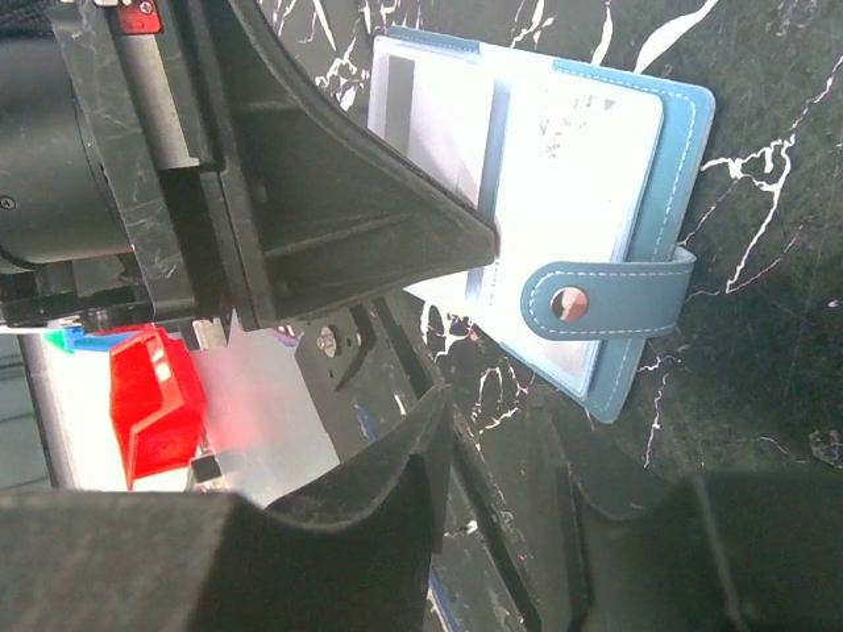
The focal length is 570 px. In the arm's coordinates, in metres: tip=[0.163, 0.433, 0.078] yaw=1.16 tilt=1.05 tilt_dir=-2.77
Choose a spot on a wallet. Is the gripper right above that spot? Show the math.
Wallet: at (559, 138)
Where the gripper would land: (583, 358)
Gap right in the picture ≈ -0.010 m
Gap up in the picture ≈ 0.066 m
Picture right, in the arm's axes = (cos(yaw), sin(yaw)) = (cos(1.16), sin(1.16)) = (0.399, 0.917)
Picture up, in the arm's axes = (-sin(yaw), cos(yaw)) = (-0.917, 0.399)
Move = gap right * picture right + gap up * picture up = -0.010 * (0.399, 0.917) + 0.066 * (-0.917, 0.399) = (-0.065, 0.017) m
Goal = tip + move = (0.163, 0.433) + (-0.065, 0.017) = (0.098, 0.450) m
Length of the move = sqrt((-0.065)^2 + 0.017^2) = 0.067 m
Lined up (within 0.02 m)? 0.067 >= 0.02, so no
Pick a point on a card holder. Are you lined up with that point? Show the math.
Card holder: at (632, 289)
Where the gripper would land: (583, 358)
Gap right in the picture ≈ 0.026 m
Gap up in the picture ≈ 0.026 m
Picture right, in the arm's axes = (cos(yaw), sin(yaw)) = (cos(1.16), sin(1.16)) = (0.399, 0.917)
Picture up, in the arm's axes = (-sin(yaw), cos(yaw)) = (-0.917, 0.399)
Move = gap right * picture right + gap up * picture up = 0.026 * (0.399, 0.917) + 0.026 * (-0.917, 0.399) = (-0.013, 0.034) m
Goal = tip + move = (0.163, 0.433) + (-0.013, 0.034) = (0.150, 0.467) m
Length of the move = sqrt((-0.013)^2 + 0.034^2) = 0.036 m
Lined up (within 0.02 m)? 0.036 >= 0.02, so no
